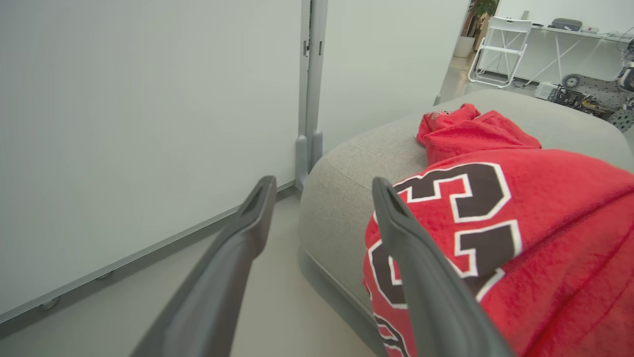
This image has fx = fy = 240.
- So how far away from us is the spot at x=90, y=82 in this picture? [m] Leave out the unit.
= 0.363
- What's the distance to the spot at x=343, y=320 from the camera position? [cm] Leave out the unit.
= 53.2
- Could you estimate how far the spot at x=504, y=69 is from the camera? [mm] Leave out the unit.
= 3157
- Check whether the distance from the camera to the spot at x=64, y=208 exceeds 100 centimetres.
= no
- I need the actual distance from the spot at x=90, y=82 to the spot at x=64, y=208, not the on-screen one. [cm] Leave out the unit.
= 22.9
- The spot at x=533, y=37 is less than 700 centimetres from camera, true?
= yes
